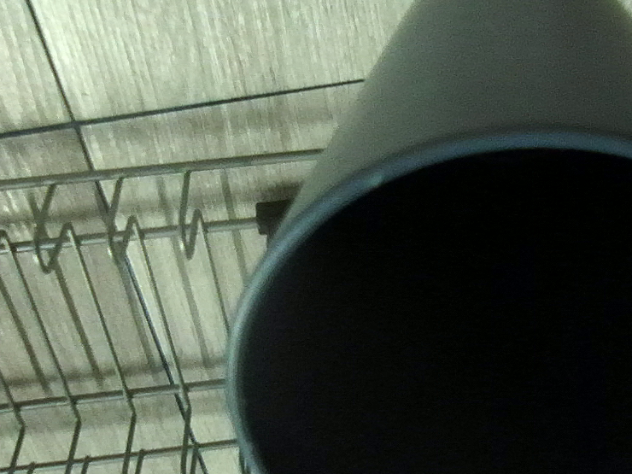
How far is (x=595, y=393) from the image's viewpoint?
0.168 metres

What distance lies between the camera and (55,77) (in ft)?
1.198

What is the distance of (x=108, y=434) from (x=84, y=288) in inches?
3.62

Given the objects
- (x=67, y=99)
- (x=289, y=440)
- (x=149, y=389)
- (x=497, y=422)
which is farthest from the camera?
(x=149, y=389)

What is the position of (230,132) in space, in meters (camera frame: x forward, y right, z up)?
(0.380, -0.034, 0.042)

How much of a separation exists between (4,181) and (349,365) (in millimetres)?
246

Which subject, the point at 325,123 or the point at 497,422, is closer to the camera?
the point at 497,422

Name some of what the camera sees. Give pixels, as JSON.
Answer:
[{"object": "cup", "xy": [531, 44]}]

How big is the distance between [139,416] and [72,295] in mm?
79

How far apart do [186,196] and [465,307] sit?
0.224 metres

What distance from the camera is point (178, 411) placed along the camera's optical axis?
0.465 m

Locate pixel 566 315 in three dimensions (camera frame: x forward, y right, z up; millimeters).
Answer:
(187, 52, -16)

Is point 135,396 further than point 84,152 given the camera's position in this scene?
Yes

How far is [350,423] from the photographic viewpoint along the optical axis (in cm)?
15.5

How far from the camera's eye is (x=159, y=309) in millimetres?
429

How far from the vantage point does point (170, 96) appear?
370 mm

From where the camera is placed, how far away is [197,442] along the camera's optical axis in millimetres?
477

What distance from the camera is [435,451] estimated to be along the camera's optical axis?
6.29 inches
